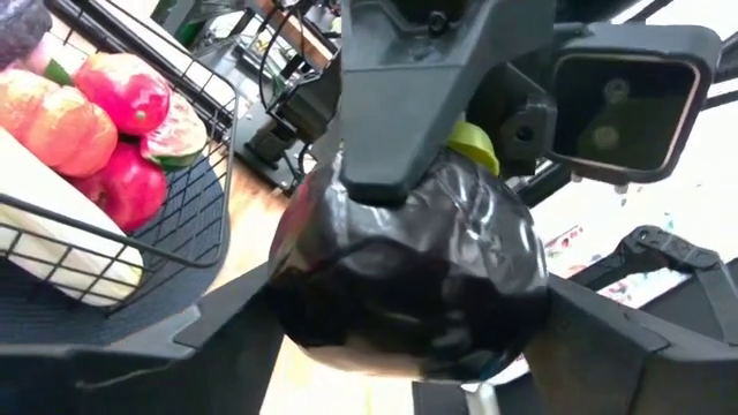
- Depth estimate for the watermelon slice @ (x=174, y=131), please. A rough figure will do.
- roughly 35 centimetres
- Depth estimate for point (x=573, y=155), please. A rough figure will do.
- roughly 16 centimetres
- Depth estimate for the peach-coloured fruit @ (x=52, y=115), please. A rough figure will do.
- roughly 25 centimetres
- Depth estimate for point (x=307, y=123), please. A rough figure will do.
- roughly 56 centimetres
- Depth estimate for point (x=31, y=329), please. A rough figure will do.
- roughly 27 centimetres
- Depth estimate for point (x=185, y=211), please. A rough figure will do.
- roughly 44 centimetres
